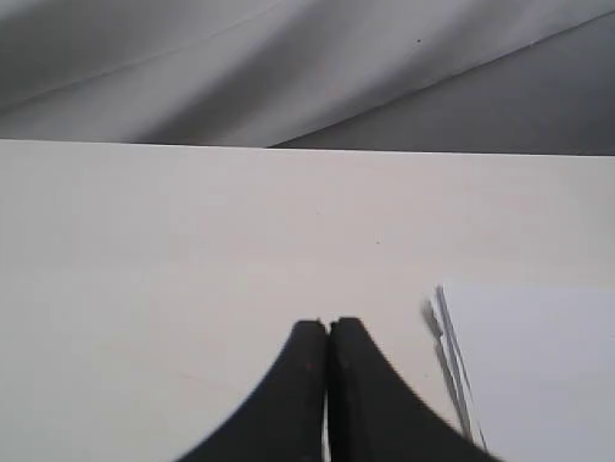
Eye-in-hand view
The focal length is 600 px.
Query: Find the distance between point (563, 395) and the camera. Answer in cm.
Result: 36.7 cm
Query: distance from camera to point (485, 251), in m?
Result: 0.516 m
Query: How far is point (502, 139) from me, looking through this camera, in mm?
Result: 988 mm
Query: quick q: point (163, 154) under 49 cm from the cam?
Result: no
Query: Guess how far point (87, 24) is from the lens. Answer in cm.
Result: 86.1 cm
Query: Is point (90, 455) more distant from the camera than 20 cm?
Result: yes
